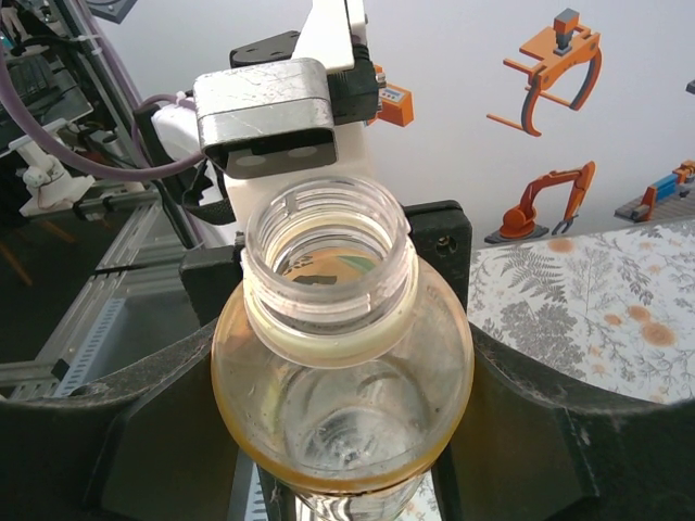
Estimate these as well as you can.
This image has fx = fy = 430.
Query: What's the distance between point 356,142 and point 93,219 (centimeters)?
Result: Approximately 127.3cm.
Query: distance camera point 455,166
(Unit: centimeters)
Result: It's roughly 75.0cm from the lens.
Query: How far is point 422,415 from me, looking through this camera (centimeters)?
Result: The depth is 9.2cm.
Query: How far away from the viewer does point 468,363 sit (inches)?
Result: Estimated at 3.9in.
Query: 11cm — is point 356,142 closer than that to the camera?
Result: No.
